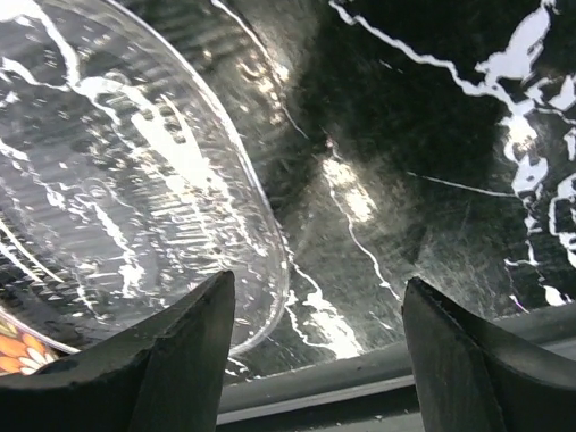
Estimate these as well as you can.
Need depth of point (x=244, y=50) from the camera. The camera is separated from point (x=244, y=50) by 124 millimetres.
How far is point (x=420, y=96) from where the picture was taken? Measured from the camera, point (x=420, y=96) is 118 millimetres away.
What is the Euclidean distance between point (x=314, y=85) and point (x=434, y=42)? The straight-line distance between point (x=314, y=85) and point (x=434, y=42) is 34 millimetres.
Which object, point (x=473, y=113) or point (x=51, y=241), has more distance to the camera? Comparing point (x=473, y=113) with point (x=51, y=241), the object at greater depth is point (x=51, y=241).
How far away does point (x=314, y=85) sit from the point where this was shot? From the viewpoint of this photo, point (x=314, y=85) is 125 millimetres away.
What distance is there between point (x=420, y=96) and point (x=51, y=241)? distance from point (x=420, y=96) to point (x=51, y=241) is roughly 160 millimetres
